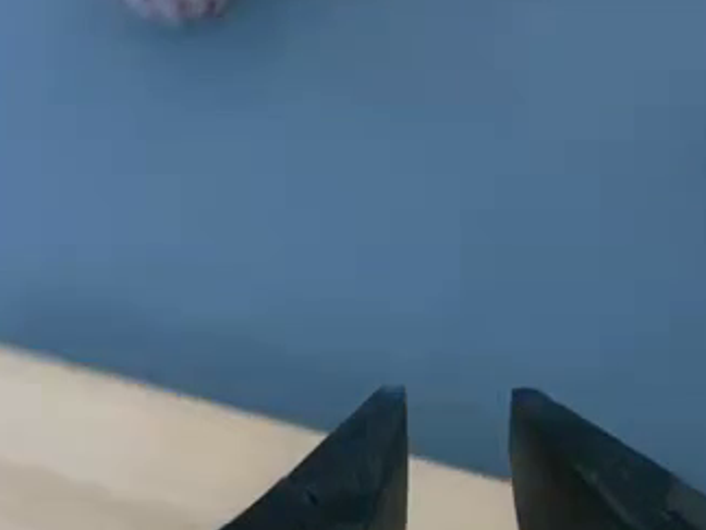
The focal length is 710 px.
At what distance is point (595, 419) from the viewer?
1.093ft

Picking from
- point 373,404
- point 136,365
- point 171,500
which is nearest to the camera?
point 373,404

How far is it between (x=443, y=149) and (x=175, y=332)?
15.9 centimetres

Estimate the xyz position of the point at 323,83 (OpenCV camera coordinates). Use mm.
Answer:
(-14, -91, 364)

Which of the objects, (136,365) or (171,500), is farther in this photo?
(136,365)

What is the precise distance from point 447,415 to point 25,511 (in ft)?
0.598

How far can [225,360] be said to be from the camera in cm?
33.5

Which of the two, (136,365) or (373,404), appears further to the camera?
(136,365)

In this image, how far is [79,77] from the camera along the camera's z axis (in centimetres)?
36.1

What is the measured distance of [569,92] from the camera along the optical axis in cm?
36.6

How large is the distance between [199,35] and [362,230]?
0.130 m

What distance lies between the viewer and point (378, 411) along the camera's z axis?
96mm

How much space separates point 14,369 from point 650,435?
0.938ft

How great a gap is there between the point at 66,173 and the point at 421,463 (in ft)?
0.717

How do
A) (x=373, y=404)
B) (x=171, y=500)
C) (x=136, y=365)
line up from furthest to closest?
(x=136, y=365), (x=171, y=500), (x=373, y=404)

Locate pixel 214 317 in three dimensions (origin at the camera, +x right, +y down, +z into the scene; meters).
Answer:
(-0.065, 0.025, 0.339)

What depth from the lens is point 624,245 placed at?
0.351m

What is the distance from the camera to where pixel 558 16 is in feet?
1.232

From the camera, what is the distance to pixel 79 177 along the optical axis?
351mm

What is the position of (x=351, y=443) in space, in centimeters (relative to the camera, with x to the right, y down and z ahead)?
(0.0, 2.1, 8.3)

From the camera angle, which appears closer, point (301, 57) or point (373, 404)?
point (373, 404)

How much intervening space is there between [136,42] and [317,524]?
34.6 centimetres

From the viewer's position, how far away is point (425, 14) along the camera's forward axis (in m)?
0.373
